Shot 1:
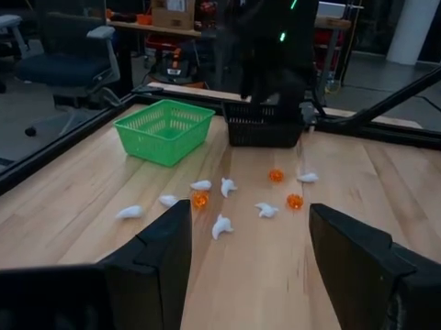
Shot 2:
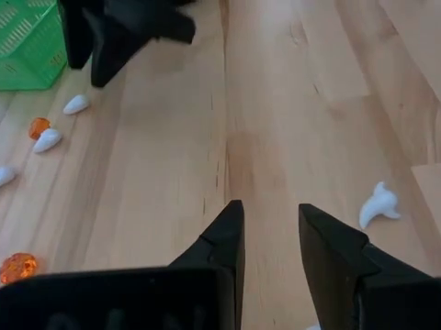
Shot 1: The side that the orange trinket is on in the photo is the right.
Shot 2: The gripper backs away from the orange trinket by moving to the right.
